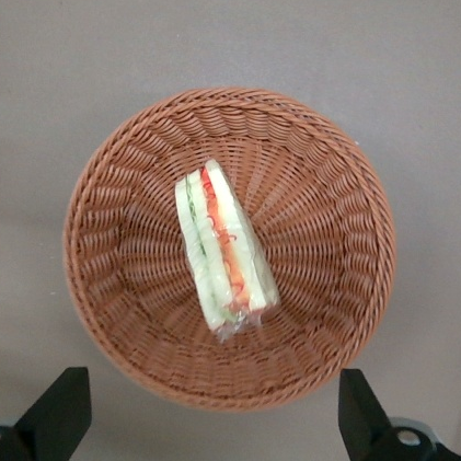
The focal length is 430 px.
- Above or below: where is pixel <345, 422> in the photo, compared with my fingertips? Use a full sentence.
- Pixel <345, 422> appears below the fingertips in the photo.
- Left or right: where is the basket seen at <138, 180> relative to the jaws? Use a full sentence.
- From the hand's current position, the basket seen at <138, 180> is to the left.
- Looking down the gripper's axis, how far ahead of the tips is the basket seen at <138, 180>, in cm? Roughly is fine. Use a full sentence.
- Projected onto the approach axis, the distance from the fingertips to the basket seen at <138, 180> comes to 25 cm.
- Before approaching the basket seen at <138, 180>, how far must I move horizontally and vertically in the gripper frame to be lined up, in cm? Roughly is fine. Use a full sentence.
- Aligning the claw with the basket seen at <138, 180> in the gripper frame takes 9 cm to the left and 7 cm up.
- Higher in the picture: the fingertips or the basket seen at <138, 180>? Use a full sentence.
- The basket seen at <138, 180> is higher in the picture.
